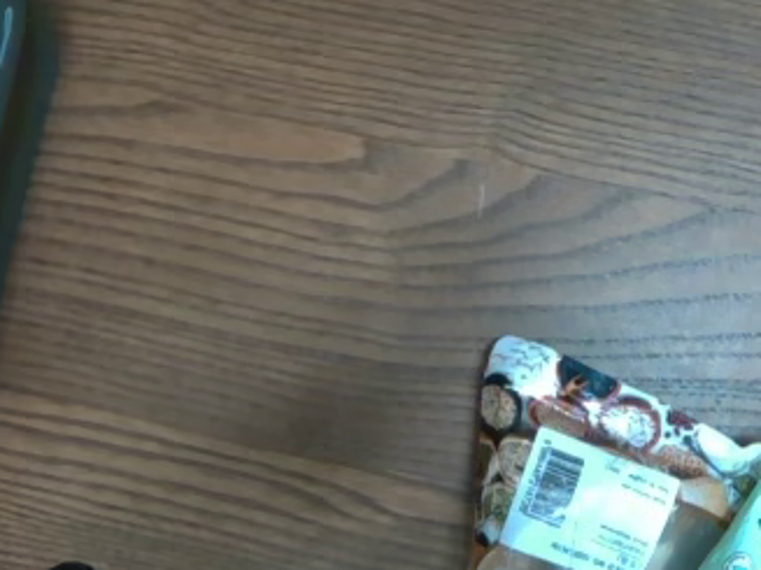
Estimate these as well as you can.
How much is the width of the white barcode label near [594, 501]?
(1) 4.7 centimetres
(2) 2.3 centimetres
1
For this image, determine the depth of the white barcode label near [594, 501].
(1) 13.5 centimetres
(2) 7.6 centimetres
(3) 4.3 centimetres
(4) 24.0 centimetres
4
